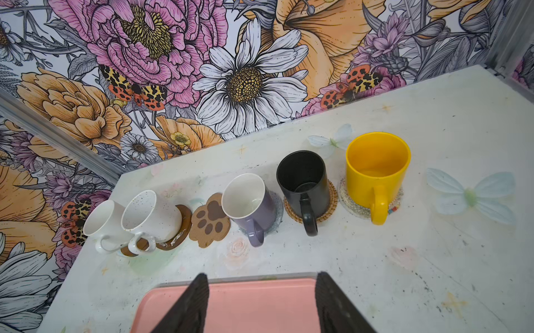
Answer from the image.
Where does the speckled white mug near column 153, row 213 sit, left or right, with respect to the gripper?
left

Where does the paw-print coaster near column 209, row 221 sit, left or right, with respect to the gripper?
left

What's the forward offset of the paw-print coaster near column 209, row 221 from the fingertips along the tool axis, in m? No need to be exact. Just the number.
0.29

